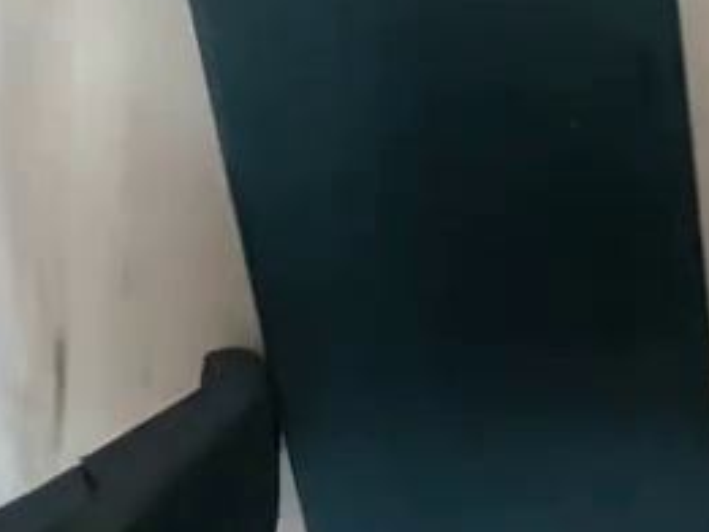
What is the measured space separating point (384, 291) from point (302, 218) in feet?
0.039

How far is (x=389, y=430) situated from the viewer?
0.101 metres

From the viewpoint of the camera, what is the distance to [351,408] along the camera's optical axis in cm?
10.1

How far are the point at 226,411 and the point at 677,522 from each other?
0.178 ft

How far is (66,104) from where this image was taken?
0.098 meters

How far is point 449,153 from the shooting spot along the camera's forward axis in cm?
9.2

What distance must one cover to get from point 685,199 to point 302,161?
0.041 metres

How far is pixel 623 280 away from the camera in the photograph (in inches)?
3.69

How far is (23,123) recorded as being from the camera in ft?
0.326

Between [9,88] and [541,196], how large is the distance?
5.9 centimetres

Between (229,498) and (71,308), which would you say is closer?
(229,498)

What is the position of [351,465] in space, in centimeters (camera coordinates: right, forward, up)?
(0.0, 10.2, -2.3)

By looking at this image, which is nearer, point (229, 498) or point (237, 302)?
point (229, 498)

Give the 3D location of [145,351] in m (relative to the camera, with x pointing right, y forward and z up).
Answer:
(-0.024, 0.106, -0.010)

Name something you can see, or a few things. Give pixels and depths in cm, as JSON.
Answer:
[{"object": "flat black strip", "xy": [419, 63], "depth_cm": 9.0}]

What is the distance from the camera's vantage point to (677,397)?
97 mm

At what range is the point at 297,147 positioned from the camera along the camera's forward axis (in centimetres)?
9.4
